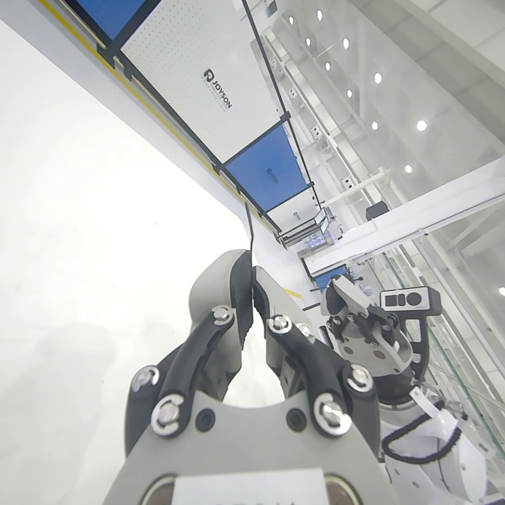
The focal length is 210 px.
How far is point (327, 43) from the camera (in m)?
5.31
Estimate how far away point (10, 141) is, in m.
0.21
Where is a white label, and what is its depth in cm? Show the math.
Pixel: (285, 486)
Endpoints: (174, 486), (325, 486)
Apparent size = 325 - 174 = 151 px
Real size: about 3.8 cm
Distance from the camera = focal length * real size / apparent size = 210 * 3.8 / 151 = 5.3 cm
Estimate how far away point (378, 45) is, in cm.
428.6
